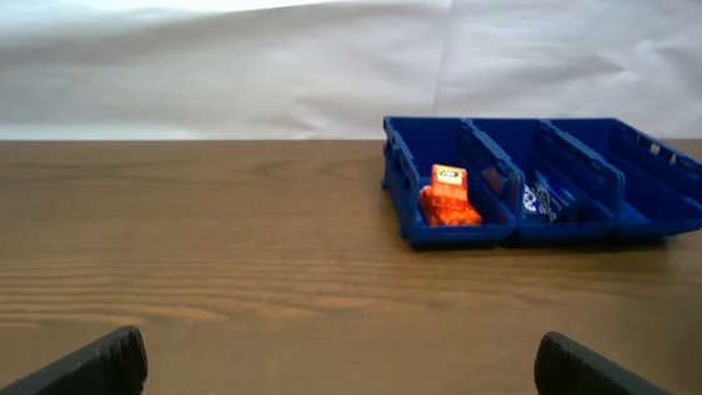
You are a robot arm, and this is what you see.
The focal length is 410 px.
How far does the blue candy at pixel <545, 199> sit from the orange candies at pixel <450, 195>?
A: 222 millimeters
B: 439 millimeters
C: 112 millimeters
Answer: C
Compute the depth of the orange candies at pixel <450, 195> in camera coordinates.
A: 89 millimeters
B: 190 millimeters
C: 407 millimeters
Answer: C
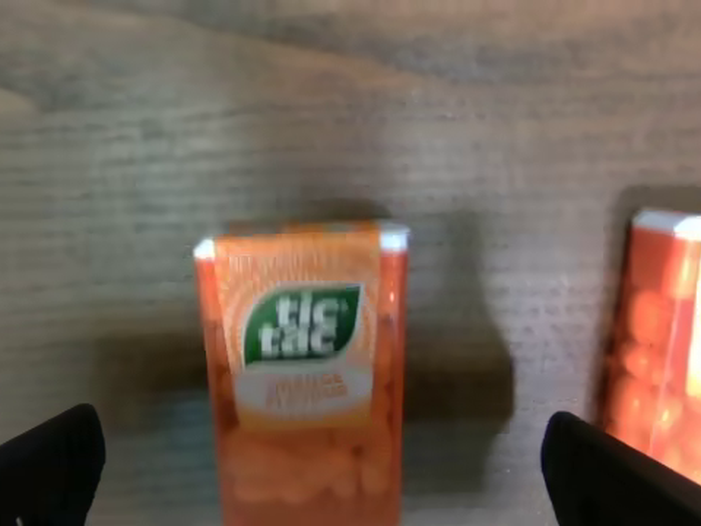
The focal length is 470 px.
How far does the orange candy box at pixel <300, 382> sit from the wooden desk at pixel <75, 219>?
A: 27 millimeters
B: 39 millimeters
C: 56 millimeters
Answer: C
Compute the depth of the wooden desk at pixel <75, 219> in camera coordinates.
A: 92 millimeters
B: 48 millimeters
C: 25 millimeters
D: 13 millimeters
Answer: A
